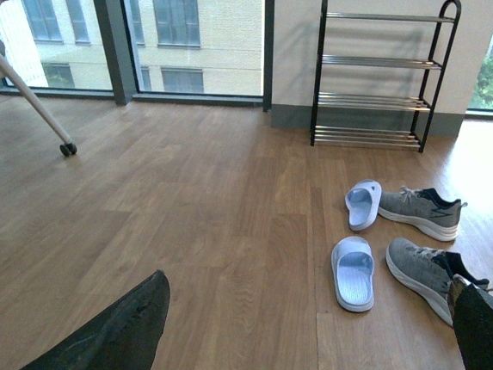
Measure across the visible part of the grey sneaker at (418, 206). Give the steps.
Real span ~ 22.5 cm
Edge pixels: (382, 192), (458, 223)
Apparent span = sqrt((458 - 382)**2 + (223 - 192)**2) = 82 px
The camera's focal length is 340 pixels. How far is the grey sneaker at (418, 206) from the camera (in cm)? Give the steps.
Distance = focal length * real span / apparent span = 340 * 22.5 / 82 = 93.3 cm
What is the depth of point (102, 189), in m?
1.168
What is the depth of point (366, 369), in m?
0.622
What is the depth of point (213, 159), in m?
1.366
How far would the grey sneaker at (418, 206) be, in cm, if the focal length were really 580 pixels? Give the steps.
Distance = focal length * real span / apparent span = 580 * 22.5 / 82 = 159.1 cm
